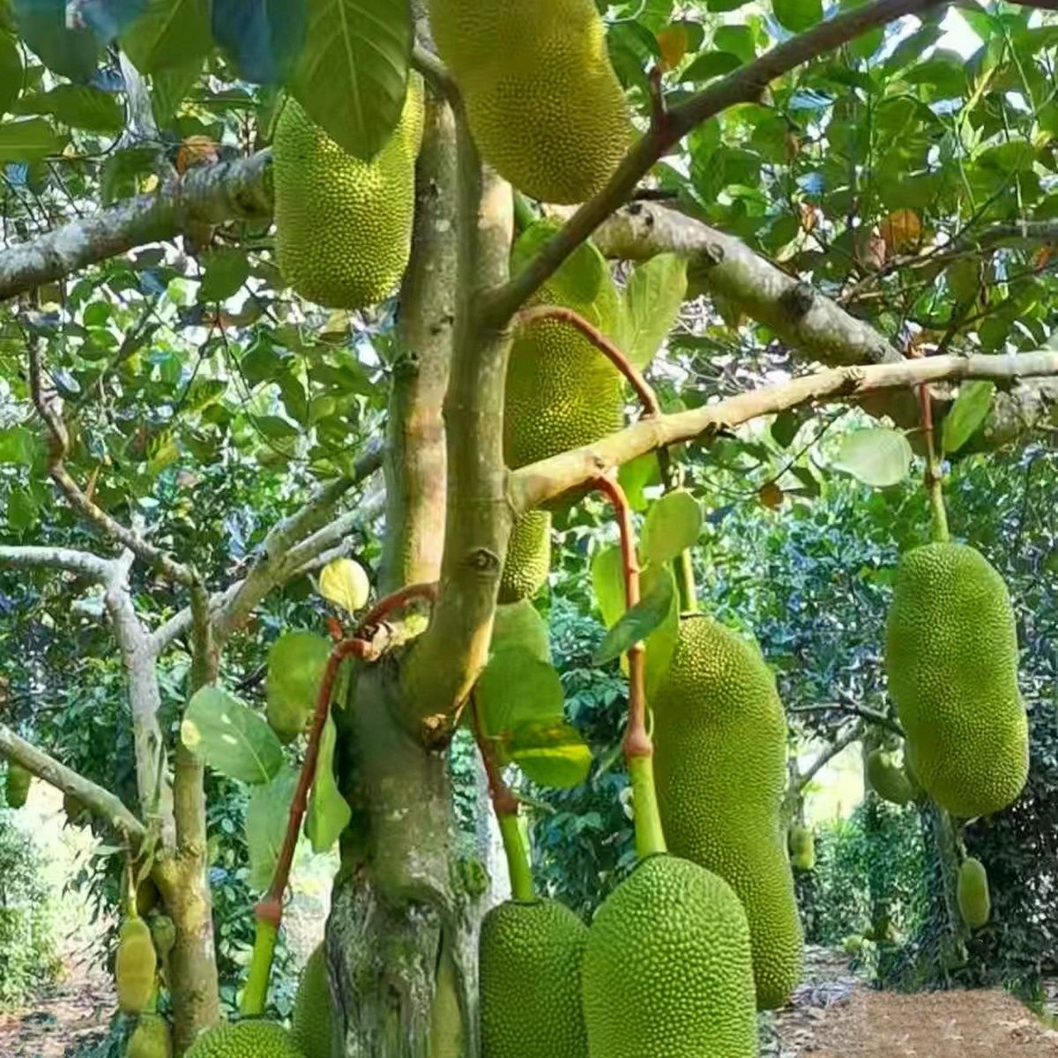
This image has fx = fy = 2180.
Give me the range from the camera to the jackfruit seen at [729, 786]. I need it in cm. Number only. 252
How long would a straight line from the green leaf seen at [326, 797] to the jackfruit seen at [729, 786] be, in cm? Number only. 59
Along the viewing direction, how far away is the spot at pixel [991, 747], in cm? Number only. 313
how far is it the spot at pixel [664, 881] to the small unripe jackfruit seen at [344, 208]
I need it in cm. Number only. 89
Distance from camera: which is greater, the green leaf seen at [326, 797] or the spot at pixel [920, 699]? spot at pixel [920, 699]
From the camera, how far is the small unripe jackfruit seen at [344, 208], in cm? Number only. 254
